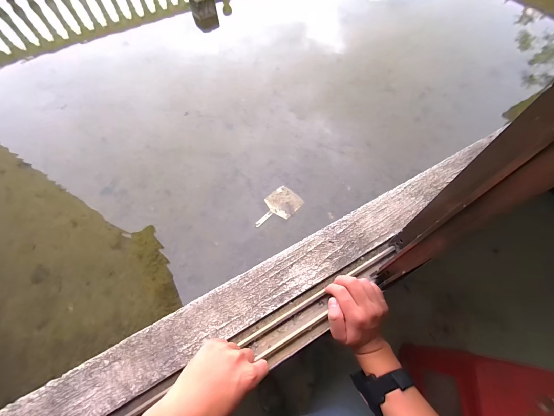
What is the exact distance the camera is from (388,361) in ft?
1.29

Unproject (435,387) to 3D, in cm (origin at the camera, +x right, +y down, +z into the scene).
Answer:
(61.9, 70.3, 97.0)

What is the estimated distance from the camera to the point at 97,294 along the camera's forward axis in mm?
1376

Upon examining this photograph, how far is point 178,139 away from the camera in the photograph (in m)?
1.87

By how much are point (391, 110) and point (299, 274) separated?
2.05m

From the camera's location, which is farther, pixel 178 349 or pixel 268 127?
pixel 268 127

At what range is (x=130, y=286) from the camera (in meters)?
1.43

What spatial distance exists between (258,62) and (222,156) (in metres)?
1.26

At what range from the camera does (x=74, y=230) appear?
154.0 cm

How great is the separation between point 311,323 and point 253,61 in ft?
8.80

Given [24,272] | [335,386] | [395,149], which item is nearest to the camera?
[335,386]

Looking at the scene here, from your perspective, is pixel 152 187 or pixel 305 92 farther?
pixel 305 92

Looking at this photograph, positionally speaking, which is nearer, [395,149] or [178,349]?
[178,349]

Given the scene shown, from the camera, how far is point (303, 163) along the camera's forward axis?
1.86 metres

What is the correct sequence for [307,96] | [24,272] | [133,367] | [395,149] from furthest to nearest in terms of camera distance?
[307,96], [395,149], [24,272], [133,367]

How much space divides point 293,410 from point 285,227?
92.0 centimetres

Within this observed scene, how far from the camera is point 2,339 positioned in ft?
4.25

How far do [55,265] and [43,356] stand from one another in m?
0.48

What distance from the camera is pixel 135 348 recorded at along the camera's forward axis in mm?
431

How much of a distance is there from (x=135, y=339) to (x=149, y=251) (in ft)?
3.99

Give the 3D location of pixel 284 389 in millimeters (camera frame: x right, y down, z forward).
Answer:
(32, 794, 1086)

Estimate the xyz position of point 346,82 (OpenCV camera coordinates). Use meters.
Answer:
(0.636, -1.150, 2.267)

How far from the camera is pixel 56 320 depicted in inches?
53.18
